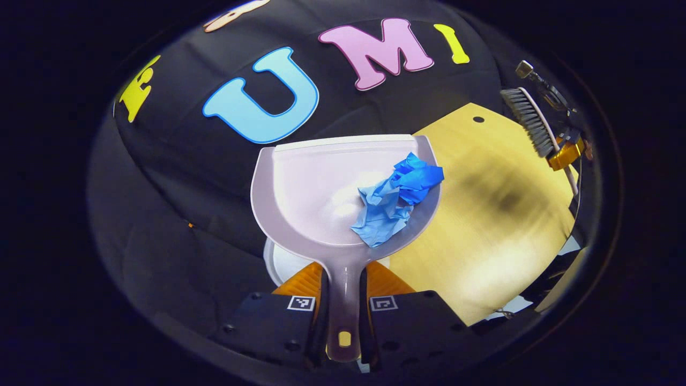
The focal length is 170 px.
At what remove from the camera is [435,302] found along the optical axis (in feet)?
0.207

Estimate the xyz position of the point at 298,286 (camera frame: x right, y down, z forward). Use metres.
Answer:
(-0.030, 0.072, 0.098)

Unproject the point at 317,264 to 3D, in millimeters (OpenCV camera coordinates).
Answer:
(-22, 69, 135)

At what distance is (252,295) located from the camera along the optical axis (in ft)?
0.228

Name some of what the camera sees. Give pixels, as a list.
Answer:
- crumpled blue wad (396, 198)
- dustpan (343, 182)

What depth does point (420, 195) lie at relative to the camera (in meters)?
0.161

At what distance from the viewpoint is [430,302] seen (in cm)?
6.5

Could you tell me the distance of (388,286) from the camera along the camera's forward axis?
0.097m

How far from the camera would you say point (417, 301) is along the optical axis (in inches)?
2.68

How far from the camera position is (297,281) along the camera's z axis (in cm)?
10.5

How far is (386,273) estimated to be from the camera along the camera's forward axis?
0.375 ft
